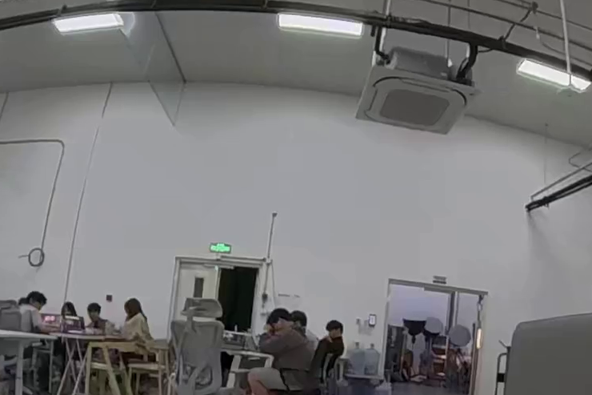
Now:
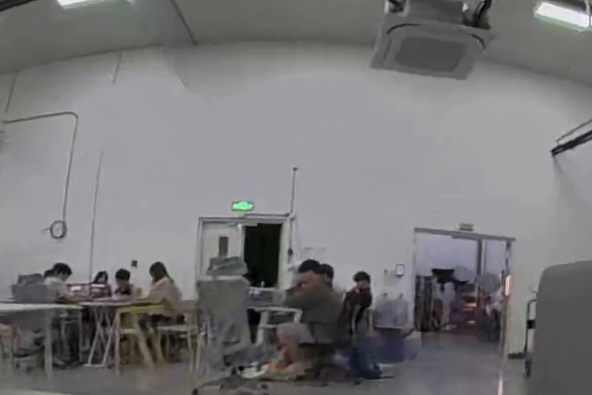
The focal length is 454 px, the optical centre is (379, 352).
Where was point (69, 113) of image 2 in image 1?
[56, 140]
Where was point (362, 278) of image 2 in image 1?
[334, 327]
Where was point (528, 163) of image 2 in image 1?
[503, 218]
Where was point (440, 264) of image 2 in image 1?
[412, 315]
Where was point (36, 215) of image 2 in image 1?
[15, 241]
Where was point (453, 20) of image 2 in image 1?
[438, 75]
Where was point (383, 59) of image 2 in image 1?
[368, 110]
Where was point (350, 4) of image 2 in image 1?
[339, 54]
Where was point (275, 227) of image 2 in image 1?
[251, 272]
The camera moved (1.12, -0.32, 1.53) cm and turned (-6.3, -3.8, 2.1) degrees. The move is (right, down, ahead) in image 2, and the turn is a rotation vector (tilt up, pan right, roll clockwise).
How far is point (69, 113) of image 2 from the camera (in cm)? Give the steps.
Match in image 1: (56, 140)
Lens distortion: too large to triangulate
Depth ≈ 607.7 cm
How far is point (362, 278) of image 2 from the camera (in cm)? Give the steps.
Match in image 1: (334, 327)
Lens distortion: small
With the camera's turn undone = (334, 327) rotated by (6.3, 3.8, -2.1) degrees = (362, 278)
Parallax in x = 362 − 362 = 0 px, too small to triangulate
Depth ≈ 578.4 cm
